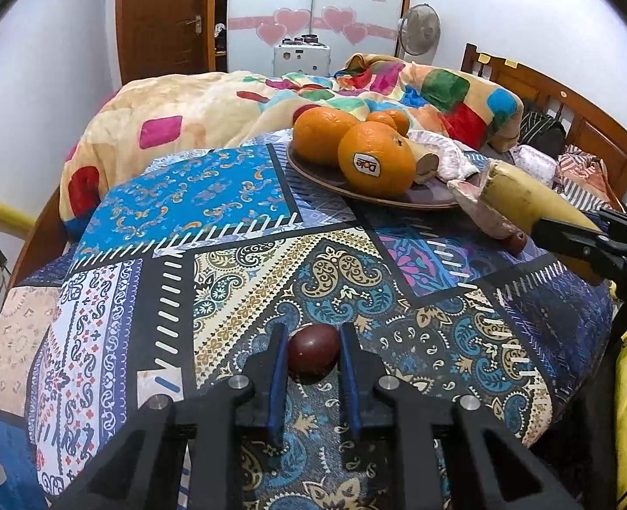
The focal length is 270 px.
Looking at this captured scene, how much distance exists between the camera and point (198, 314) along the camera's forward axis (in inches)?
5.30

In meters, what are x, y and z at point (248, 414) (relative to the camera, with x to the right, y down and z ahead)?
(-0.019, 0.047, 0.067)

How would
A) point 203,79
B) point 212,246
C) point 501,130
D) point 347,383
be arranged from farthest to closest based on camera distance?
point 203,79
point 501,130
point 212,246
point 347,383

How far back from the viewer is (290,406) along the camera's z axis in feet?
0.334

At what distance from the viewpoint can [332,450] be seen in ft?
0.284

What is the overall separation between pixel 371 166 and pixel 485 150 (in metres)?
0.725

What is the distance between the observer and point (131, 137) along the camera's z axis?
1.384 feet

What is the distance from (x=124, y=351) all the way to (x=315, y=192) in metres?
0.185

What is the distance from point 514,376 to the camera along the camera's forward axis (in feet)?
0.340

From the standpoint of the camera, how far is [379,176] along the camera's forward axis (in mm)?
170

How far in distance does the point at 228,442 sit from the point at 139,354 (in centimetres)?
9.3

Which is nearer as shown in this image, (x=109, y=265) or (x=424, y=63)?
(x=109, y=265)

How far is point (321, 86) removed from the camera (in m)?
0.844

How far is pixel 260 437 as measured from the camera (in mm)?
64

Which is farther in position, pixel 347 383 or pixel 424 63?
pixel 424 63

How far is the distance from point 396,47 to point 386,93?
1538 mm

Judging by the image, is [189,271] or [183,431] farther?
[189,271]

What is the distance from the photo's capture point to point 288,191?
22.2 centimetres

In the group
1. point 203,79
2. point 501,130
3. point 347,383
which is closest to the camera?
point 347,383

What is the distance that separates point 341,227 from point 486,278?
0.365 feet

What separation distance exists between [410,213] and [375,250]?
0.196 ft

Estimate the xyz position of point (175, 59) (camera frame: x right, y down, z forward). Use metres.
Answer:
(-1.256, -1.789, 1.710)

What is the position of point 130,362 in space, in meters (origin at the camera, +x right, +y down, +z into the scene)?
(-0.097, 0.056, 0.108)
